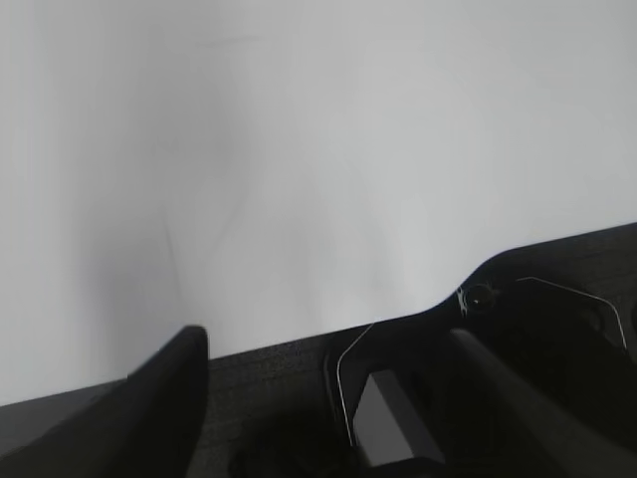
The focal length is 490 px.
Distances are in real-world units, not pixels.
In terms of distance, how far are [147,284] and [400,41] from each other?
0.655 feet

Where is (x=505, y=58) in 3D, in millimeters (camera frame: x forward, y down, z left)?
(287, -96, -109)

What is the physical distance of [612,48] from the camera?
28.9 centimetres

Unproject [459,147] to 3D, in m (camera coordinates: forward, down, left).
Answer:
(0.283, -0.043, -0.081)

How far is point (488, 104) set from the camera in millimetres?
285

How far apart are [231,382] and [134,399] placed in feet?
3.257

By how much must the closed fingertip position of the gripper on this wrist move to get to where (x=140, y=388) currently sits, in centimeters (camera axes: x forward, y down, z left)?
(-3.3, -0.2, 3.4)

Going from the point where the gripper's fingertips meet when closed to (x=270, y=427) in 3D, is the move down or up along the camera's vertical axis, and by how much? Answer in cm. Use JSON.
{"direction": "down", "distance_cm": 38.9}

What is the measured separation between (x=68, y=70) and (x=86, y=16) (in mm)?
33

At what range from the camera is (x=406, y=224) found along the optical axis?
279mm

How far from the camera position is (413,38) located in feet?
0.939

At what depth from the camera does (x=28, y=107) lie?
27.7 cm

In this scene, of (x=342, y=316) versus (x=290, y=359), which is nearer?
(x=342, y=316)

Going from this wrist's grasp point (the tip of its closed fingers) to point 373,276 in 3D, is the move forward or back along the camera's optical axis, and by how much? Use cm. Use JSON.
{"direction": "forward", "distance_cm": 15.6}

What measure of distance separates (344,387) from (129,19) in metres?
0.777

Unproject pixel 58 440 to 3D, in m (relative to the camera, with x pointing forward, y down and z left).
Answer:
(0.073, 0.032, 0.038)

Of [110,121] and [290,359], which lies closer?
[110,121]

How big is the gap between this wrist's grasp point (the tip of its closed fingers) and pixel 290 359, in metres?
0.936

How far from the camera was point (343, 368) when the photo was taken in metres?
0.913

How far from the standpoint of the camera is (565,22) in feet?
0.949

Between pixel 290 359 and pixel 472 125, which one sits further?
pixel 290 359

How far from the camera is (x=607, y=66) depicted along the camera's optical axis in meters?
0.288

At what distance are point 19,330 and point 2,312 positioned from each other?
0.044 ft

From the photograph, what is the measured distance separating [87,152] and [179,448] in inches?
8.67

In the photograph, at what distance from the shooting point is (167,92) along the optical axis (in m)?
0.280
